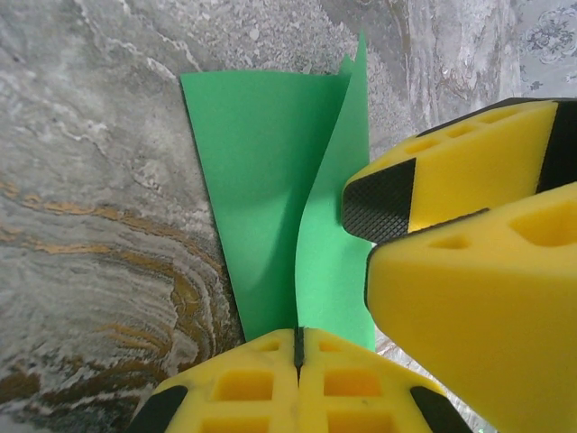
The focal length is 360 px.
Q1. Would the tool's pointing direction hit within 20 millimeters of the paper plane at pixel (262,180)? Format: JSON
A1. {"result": false}

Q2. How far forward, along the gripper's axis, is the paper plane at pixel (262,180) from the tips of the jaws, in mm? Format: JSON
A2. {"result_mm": 17}

